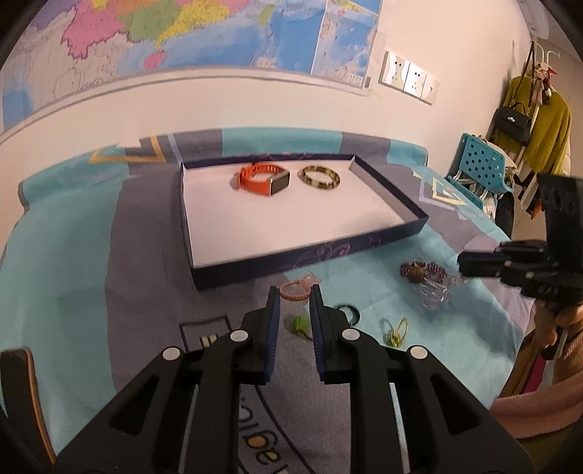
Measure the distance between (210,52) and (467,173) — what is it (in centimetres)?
98.3

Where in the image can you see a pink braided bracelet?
(294, 290)

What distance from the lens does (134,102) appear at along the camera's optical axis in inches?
9.38

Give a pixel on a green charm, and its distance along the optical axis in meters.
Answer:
(300,324), 0.158 meters

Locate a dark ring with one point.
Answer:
[349,312]

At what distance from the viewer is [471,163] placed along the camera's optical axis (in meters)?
0.678

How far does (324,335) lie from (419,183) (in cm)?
46.5

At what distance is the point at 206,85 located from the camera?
0.281 metres

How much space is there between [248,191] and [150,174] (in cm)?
16.1

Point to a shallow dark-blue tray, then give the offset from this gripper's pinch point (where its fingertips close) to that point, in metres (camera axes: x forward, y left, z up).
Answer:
[291, 261], offset (0.062, 0.001, 0.013)

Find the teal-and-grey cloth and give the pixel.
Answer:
(73,276)

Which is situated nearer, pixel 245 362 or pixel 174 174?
pixel 245 362

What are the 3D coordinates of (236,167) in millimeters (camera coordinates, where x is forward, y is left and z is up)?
(302, 80, 97)

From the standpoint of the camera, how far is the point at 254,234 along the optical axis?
229 mm

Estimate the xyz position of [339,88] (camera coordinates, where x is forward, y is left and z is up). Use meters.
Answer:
(0.380, -0.096, 0.301)

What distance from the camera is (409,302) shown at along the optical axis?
0.197 metres

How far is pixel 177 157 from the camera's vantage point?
1.050ft

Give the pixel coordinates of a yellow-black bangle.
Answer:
(321,178)

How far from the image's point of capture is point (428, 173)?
50.5cm

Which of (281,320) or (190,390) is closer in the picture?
(190,390)

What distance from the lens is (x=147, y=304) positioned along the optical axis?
0.148 meters

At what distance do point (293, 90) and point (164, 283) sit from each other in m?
0.376
